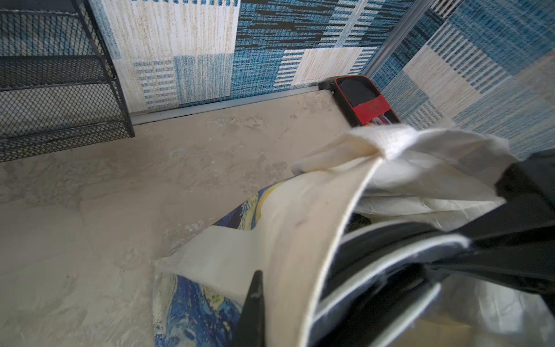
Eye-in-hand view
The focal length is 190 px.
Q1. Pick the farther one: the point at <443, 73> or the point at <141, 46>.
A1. For the point at <443, 73> versus the point at <141, 46>, the deeper object is the point at <443, 73>.

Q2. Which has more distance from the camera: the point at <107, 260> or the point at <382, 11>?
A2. Of the point at <382, 11> and the point at <107, 260>, the camera is farther from the point at <382, 11>.

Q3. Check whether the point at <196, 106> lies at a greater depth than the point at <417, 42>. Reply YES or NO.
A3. NO

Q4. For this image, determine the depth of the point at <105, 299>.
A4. The camera is separated from the point at <105, 299> by 26.5 centimetres.

